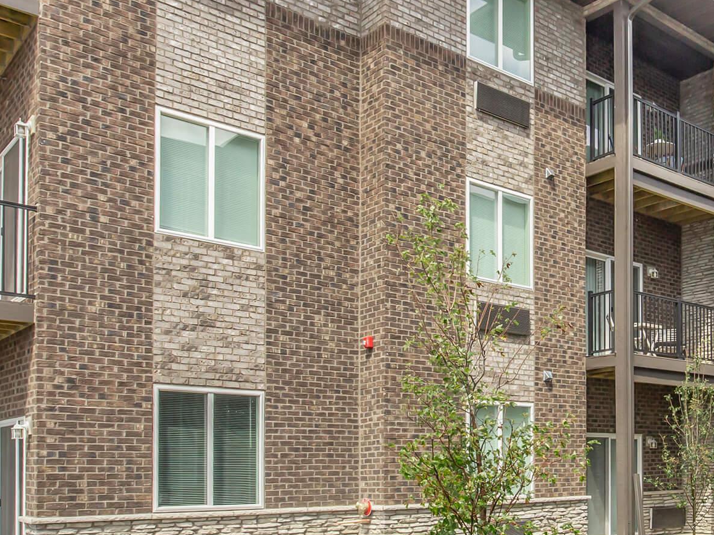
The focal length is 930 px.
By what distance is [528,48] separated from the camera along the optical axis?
50.9 feet

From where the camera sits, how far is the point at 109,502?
11.2 m

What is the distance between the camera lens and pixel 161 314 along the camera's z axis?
11828 mm

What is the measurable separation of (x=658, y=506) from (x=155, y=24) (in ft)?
40.3

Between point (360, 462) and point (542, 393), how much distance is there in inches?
132

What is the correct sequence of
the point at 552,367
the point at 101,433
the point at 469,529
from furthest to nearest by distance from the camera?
the point at 552,367, the point at 101,433, the point at 469,529

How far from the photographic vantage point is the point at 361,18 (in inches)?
555

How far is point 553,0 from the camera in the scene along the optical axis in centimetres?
1601

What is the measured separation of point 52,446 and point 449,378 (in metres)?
5.70

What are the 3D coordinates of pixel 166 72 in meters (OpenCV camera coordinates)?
(-2.36, -2.47, 12.17)

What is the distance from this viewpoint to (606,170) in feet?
52.3

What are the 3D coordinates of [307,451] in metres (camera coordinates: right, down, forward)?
(-0.64, 2.48, 12.91)

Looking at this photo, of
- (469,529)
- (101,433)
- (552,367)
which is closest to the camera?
(469,529)

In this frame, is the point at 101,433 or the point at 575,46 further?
the point at 575,46

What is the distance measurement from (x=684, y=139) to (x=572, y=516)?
8.12m

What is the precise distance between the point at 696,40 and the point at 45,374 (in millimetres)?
13358

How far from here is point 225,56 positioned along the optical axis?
41.5ft

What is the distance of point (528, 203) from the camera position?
49.7 feet

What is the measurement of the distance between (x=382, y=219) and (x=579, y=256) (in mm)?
4200

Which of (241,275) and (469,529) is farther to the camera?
(241,275)

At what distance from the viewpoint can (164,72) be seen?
1215cm

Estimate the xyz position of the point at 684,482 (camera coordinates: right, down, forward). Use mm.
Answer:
(4639, 3065, 12852)
